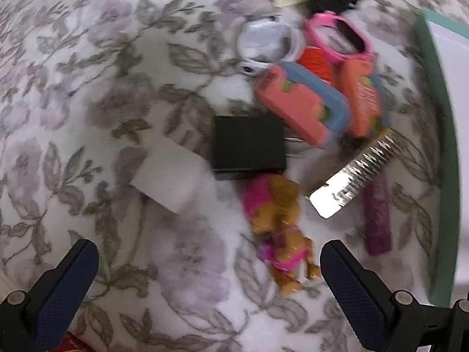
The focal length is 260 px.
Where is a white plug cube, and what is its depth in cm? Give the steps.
Position in the image: (166, 179)
Endpoints: (156, 202), (190, 150)
Apparent span = √((190 - 156)² + (202 - 150)²) = 62 px
Real span ≈ 4.1 cm
Distance from the camera = focal length · real span / apparent span = 260 · 4.1 / 62 = 17.2 cm
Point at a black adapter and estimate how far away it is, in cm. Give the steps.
Position in the image: (248, 149)
Endpoints: (209, 148), (285, 143)
Apparent span = √((285 - 209)² + (148 - 143)²) = 76 px
Real span ≈ 4.9 cm
Distance from the camera = focal length · real span / apparent span = 260 · 4.9 / 76 = 16.8 cm
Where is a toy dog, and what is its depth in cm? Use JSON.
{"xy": [280, 230], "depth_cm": 14.9}
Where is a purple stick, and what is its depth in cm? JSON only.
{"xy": [378, 219], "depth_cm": 15.8}
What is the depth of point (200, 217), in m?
0.19
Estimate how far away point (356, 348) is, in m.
0.14
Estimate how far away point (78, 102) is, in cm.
23.2
